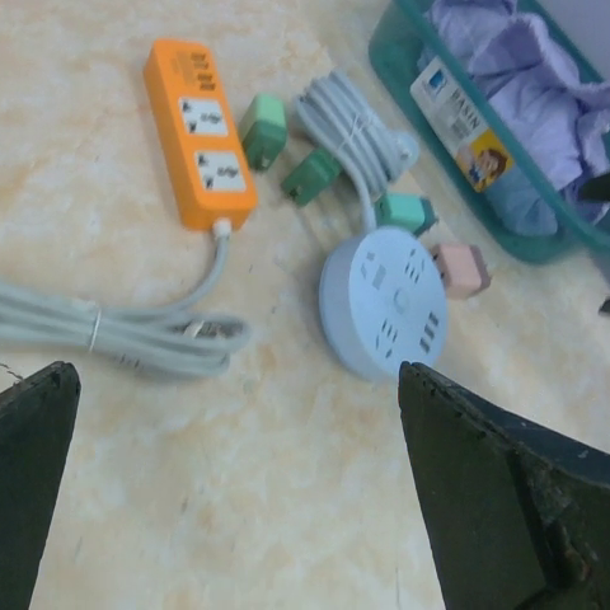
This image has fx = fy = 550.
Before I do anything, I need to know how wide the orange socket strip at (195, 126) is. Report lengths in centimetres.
5.6 cm.

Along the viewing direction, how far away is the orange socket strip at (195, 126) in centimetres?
40.1 cm.

